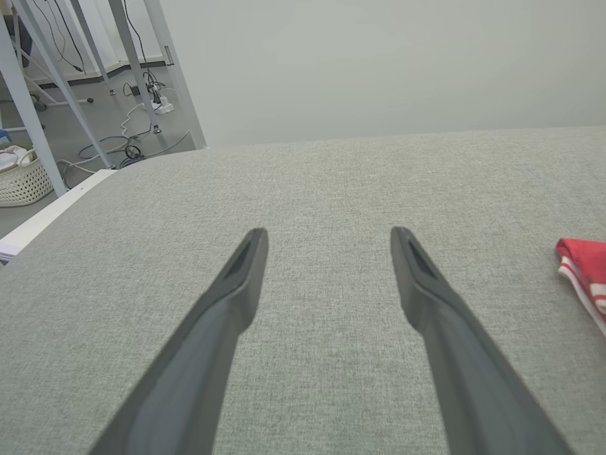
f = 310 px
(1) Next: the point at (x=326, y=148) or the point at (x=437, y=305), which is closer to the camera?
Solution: The point at (x=437, y=305)
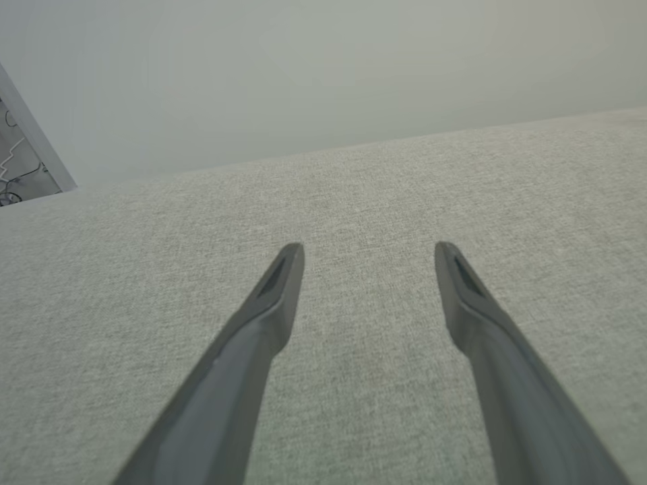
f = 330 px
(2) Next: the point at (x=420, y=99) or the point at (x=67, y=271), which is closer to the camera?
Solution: The point at (x=67, y=271)
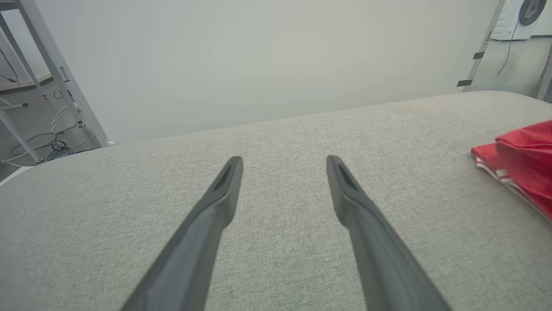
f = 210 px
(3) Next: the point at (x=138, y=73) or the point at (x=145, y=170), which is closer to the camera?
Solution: The point at (x=145, y=170)
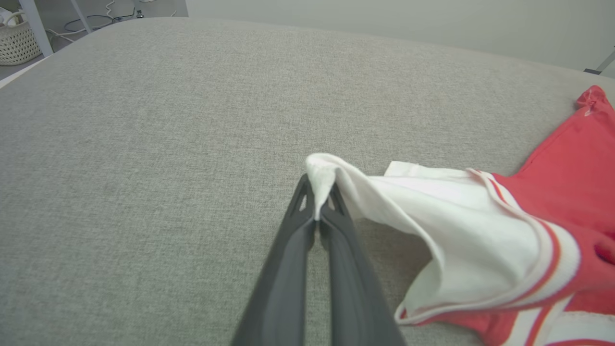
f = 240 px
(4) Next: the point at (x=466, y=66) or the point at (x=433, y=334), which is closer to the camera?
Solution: The point at (x=433, y=334)
